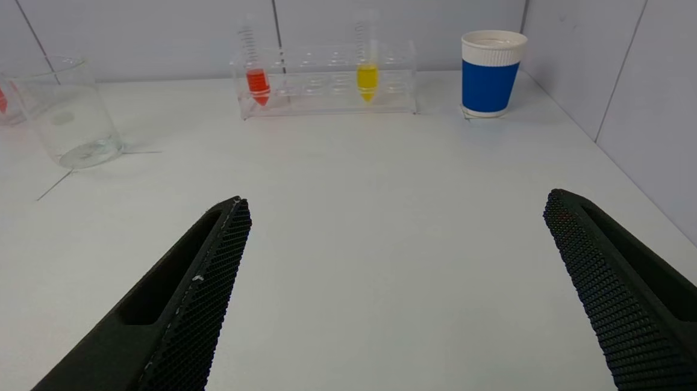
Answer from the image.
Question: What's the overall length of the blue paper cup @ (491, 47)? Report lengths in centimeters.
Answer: 10.7 cm

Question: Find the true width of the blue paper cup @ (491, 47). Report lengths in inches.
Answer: 2.5 in

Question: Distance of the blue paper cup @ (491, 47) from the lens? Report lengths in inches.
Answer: 17.5 in

